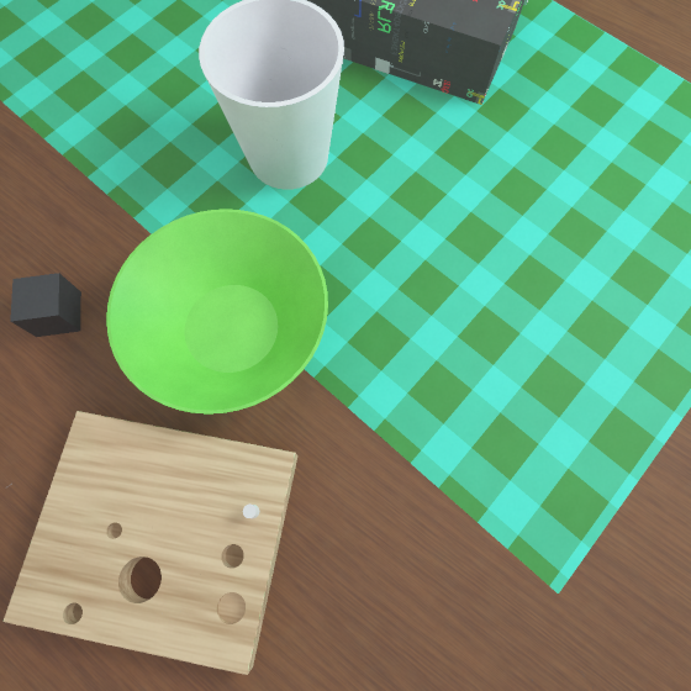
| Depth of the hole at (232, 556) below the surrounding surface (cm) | 1.0cm |
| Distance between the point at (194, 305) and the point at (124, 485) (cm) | 11.4cm |
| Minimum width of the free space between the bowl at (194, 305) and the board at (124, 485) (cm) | 2.3cm |
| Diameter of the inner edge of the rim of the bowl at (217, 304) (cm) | 11.9cm |
